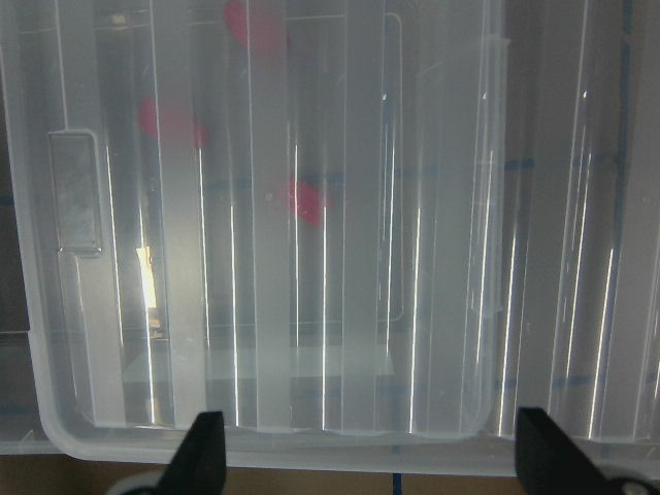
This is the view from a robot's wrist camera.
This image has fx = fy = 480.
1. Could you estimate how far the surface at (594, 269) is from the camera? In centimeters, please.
It's roughly 50.3 centimeters from the lens.
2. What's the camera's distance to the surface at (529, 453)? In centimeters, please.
Maybe 13.6 centimeters.
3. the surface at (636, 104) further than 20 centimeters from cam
yes
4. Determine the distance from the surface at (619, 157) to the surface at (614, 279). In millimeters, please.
129 millimeters
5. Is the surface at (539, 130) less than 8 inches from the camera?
no
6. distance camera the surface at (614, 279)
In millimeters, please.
Its depth is about 505 millimeters.
